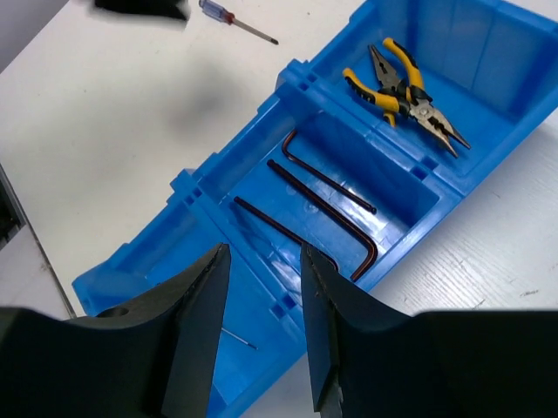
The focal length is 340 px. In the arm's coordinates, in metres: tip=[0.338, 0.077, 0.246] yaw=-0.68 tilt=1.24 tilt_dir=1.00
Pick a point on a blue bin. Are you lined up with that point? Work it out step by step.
Blue bin: pixel (485, 54)
Spot straight below the gripper: (341, 299)
Offset right in the image ≈ 0.159 m
Offset up in the image ≈ 0.219 m
Image right, in the arm's axes = (cos(yaw), sin(yaw)) = (cos(-0.68), sin(-0.68)) = (0.778, -0.629)
Image up, in the arm's axes = (-sin(yaw), cos(yaw)) = (0.629, 0.778)
Move = offset right * image right + offset up * image up = 0.159 * (0.778, -0.629) + 0.219 * (0.629, 0.778) = (0.261, 0.070) m
Target = tip + move = (0.338, 0.077) + (0.261, 0.070) = (0.599, 0.147) m
Distance to move = sqrt(0.261^2 + 0.070^2) = 0.270 m
Lined up (within 0.02 m)? 0.270 >= 0.02, so no
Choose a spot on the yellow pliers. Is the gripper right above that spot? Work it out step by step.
Yellow pliers: pixel (396, 97)
Spot straight below the gripper: (341, 299)
Offset right in the image ≈ 0.077 m
Offset up in the image ≈ 0.212 m
Image right, in the arm's axes = (cos(yaw), sin(yaw)) = (cos(-0.68), sin(-0.68)) = (0.778, -0.629)
Image up, in the arm's axes = (-sin(yaw), cos(yaw)) = (0.629, 0.778)
Move = offset right * image right + offset up * image up = 0.077 * (0.778, -0.629) + 0.212 * (0.629, 0.778) = (0.193, 0.117) m
Target = tip + move = (0.338, 0.077) + (0.193, 0.117) = (0.531, 0.194) m
Distance to move = sqrt(0.193^2 + 0.117^2) = 0.226 m
Lined up (within 0.02 m)? 0.226 >= 0.02, so no
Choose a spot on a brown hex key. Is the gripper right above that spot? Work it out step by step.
Brown hex key: pixel (305, 191)
Spot straight below the gripper: (341, 299)
Offset right in the image ≈ -0.033 m
Offset up in the image ≈ 0.124 m
Image right, in the arm's axes = (cos(yaw), sin(yaw)) = (cos(-0.68), sin(-0.68)) = (0.778, -0.629)
Image up, in the arm's axes = (-sin(yaw), cos(yaw)) = (0.629, 0.778)
Move = offset right * image right + offset up * image up = -0.033 * (0.778, -0.629) + 0.124 * (0.629, 0.778) = (0.052, 0.117) m
Target = tip + move = (0.338, 0.077) + (0.052, 0.117) = (0.390, 0.194) m
Distance to move = sqrt(0.052^2 + 0.117^2) = 0.128 m
Lined up (within 0.02 m)? 0.128 >= 0.02, so no
